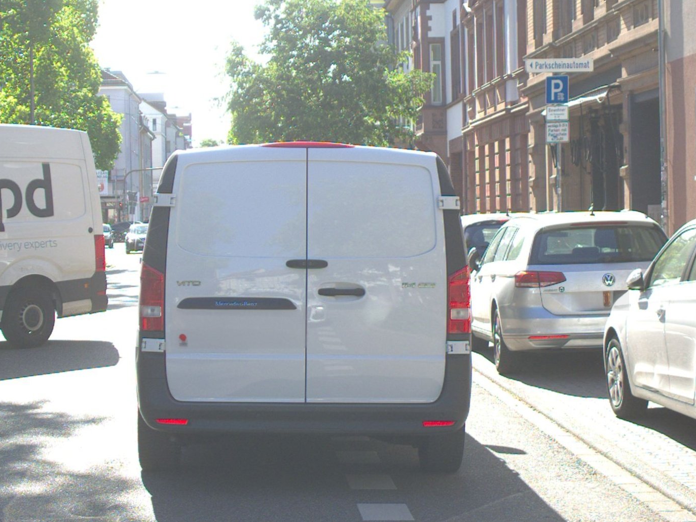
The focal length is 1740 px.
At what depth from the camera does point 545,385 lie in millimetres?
15383

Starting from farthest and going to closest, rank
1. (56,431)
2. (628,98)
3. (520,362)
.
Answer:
(628,98) → (520,362) → (56,431)

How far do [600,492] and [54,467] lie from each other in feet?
10.6

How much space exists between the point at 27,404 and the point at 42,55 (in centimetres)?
3921

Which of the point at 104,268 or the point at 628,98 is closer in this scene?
the point at 104,268

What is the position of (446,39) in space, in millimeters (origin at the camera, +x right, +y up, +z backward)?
(3350, 7469, -58934)

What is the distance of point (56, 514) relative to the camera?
8843mm

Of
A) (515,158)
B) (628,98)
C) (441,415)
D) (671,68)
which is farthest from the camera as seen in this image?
(515,158)

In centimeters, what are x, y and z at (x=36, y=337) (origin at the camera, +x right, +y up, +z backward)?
(-352, -85, -1952)

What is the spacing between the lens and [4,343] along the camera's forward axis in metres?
21.0

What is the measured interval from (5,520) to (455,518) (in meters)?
2.27

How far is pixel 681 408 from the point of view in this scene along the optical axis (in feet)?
37.2

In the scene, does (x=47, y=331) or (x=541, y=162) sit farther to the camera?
(x=541, y=162)

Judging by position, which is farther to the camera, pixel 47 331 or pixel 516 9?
pixel 516 9

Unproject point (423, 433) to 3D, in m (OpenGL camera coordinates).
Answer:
(0.40, -0.90, -9.18)

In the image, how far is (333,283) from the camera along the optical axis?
917cm

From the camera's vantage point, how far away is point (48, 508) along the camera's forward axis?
8976mm

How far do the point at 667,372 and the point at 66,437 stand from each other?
406cm

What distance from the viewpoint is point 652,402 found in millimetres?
12194

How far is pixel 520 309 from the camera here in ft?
51.7

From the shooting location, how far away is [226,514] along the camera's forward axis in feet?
29.5

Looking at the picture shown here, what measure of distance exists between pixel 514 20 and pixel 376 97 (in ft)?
13.8

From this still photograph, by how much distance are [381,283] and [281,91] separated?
38029 millimetres
